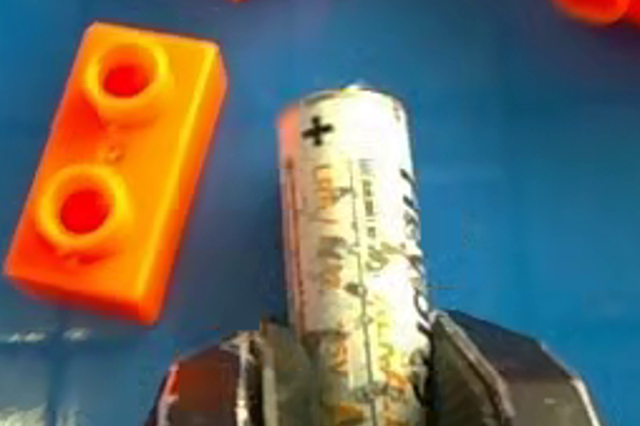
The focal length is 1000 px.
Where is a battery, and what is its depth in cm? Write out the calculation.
Pixel: (354, 276)
Opposite edges: (298, 334), (428, 319)
Apparent span = √((428 − 298)² + (334 − 319)²) = 131 px
Actual span ≈ 1.2 cm
Depth = focal length × actual span ÷ apparent span = 1000 × 1.2 ÷ 131 = 9.2 cm
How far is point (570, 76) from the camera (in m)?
0.114
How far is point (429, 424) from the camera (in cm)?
8.9
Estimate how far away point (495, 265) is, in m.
0.109
